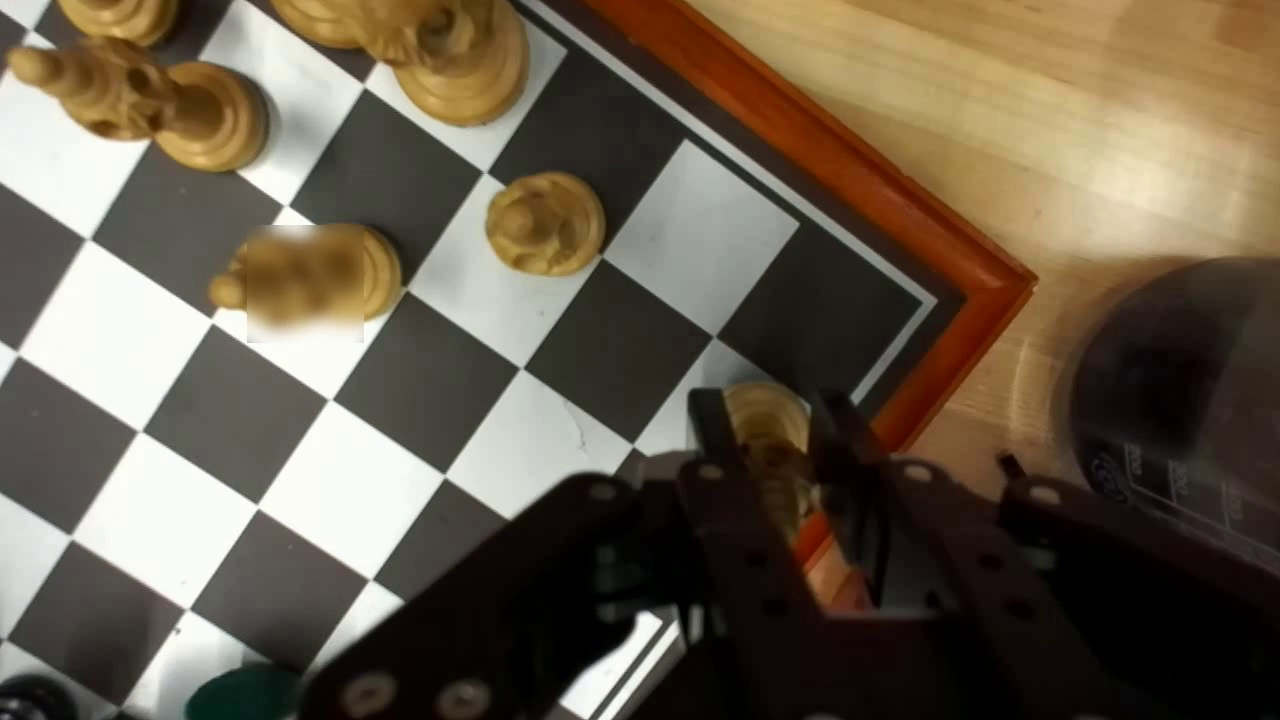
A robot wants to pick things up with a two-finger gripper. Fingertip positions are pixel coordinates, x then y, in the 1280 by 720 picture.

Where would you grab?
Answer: [[318, 188], [346, 367]]

